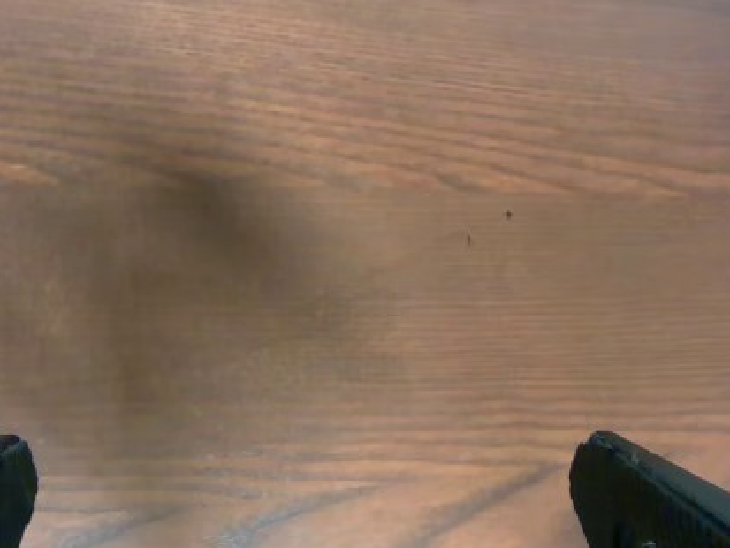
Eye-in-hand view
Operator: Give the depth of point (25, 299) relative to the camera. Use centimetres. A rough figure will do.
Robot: 29 centimetres
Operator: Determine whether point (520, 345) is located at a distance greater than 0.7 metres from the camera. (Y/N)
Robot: N
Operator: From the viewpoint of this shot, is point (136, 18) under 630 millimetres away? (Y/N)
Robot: Y
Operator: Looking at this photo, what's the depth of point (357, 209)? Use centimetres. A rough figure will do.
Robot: 37 centimetres
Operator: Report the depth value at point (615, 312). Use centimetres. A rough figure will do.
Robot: 40 centimetres
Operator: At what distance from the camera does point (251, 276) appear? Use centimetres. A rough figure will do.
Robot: 33 centimetres
